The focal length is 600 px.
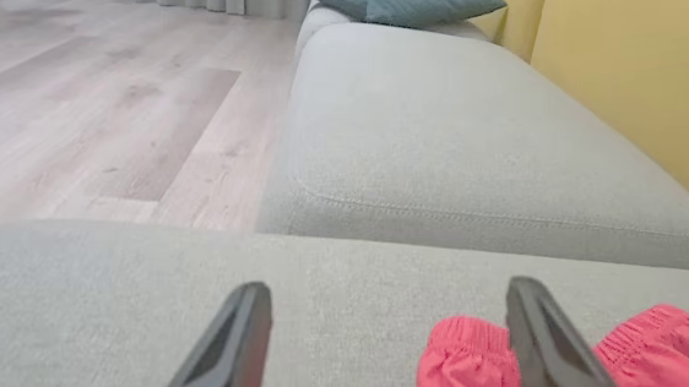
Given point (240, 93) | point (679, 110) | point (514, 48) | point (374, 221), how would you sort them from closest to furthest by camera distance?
point (374, 221) → point (679, 110) → point (514, 48) → point (240, 93)

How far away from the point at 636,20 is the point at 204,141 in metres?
1.108

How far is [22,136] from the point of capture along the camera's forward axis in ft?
5.170

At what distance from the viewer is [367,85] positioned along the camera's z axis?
0.966 m

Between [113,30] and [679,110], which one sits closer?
[679,110]

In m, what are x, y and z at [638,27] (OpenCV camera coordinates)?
(0.530, -0.301, 1.070)

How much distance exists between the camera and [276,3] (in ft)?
12.220

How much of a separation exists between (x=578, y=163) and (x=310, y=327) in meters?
0.514

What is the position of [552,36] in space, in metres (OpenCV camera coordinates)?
(0.519, -0.392, 1.494)

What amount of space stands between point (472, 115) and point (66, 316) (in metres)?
0.627

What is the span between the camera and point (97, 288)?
384 millimetres

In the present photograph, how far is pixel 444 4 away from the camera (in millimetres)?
1716

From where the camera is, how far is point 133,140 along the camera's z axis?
1636 millimetres

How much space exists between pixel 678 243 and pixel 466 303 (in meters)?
0.404

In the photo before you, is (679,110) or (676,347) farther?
(679,110)

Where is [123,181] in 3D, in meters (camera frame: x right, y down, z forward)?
(-0.496, -0.024, 1.388)

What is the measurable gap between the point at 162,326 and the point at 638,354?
0.258m

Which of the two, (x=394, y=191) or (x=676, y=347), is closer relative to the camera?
(x=676, y=347)

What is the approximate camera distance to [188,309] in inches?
14.42

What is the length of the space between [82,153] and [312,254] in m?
1.235

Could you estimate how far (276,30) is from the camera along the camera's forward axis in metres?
3.373

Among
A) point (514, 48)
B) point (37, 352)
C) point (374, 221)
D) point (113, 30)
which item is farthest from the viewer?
point (113, 30)

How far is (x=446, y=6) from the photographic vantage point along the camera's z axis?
1718mm
